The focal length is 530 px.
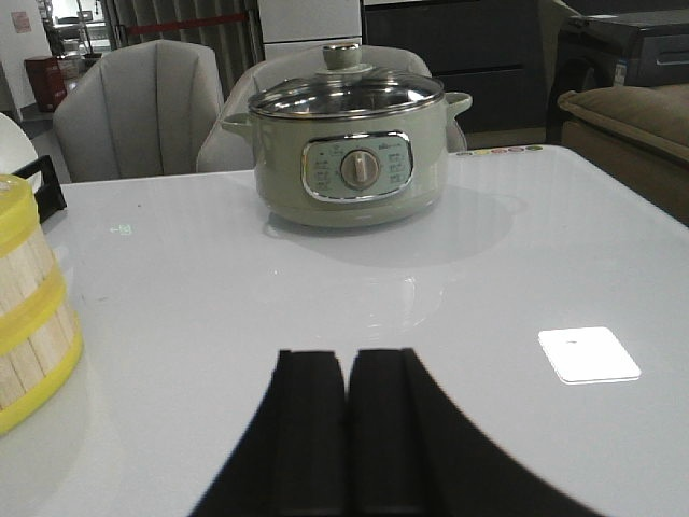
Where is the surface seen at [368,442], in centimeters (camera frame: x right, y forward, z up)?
(0.5, 8.8, -3.2)

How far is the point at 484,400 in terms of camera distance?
364 mm

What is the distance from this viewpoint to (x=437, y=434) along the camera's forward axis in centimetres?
8.2

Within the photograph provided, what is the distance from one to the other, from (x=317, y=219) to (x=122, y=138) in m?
1.157

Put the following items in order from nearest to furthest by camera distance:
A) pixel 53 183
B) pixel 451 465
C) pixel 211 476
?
pixel 451 465
pixel 211 476
pixel 53 183

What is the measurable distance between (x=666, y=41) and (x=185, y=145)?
58.71 inches

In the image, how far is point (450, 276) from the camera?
518 millimetres

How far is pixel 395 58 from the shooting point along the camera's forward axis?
1.001 metres

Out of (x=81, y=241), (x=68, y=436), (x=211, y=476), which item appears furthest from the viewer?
(x=81, y=241)

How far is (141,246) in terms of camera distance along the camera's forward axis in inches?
25.18

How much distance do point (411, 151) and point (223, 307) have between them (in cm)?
26.2

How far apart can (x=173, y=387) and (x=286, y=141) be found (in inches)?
11.41

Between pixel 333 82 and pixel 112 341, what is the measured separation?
361 mm

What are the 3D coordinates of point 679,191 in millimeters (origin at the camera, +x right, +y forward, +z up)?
(748, 1181, 121)

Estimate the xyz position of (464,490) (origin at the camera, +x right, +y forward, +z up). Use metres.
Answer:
(0.016, 0.069, -0.031)

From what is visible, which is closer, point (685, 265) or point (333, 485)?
point (333, 485)

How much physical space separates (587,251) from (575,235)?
1.54 inches

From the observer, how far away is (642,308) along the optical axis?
1.472ft

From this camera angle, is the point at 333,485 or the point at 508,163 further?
the point at 508,163

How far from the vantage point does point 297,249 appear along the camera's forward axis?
600mm

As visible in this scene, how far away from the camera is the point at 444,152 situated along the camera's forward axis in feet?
2.083

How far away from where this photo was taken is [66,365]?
0.416 metres

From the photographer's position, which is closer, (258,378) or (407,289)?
(258,378)
